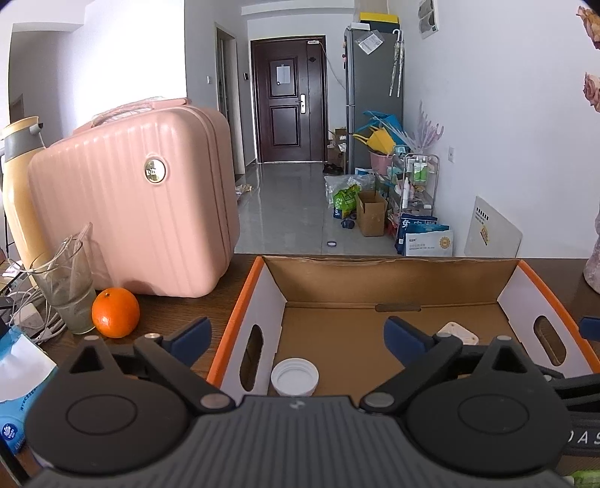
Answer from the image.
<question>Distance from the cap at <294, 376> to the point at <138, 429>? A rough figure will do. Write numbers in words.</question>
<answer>twenty centimetres</answer>
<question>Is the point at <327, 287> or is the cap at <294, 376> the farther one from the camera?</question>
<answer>the point at <327, 287></answer>
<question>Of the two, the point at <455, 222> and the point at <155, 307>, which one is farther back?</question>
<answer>the point at <455, 222></answer>
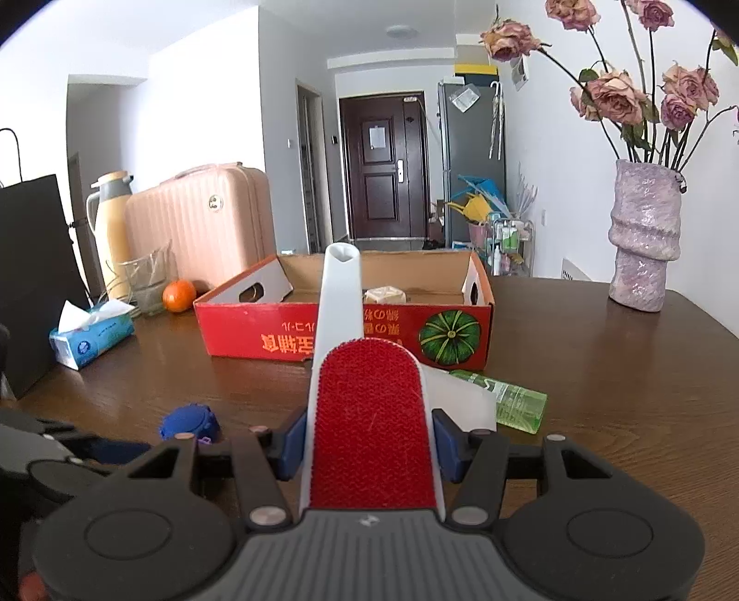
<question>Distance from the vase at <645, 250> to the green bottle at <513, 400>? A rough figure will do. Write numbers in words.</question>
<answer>thirty-nine centimetres</answer>
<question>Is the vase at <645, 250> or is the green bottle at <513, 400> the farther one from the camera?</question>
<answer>the vase</answer>
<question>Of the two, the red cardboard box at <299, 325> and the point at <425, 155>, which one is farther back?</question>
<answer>the point at <425, 155></answer>
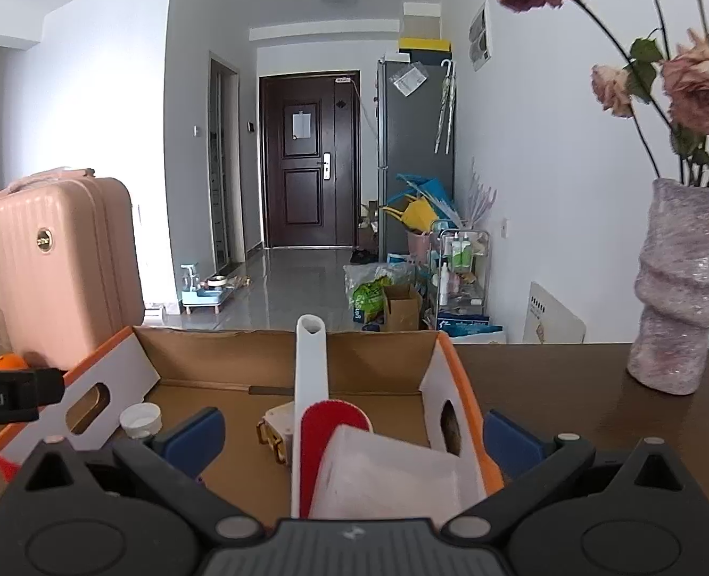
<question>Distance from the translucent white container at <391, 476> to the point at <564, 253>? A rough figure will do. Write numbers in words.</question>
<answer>one hundred fourteen centimetres</answer>
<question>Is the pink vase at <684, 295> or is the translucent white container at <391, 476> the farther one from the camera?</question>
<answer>the pink vase</answer>
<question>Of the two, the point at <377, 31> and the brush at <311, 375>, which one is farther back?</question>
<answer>the point at <377, 31></answer>
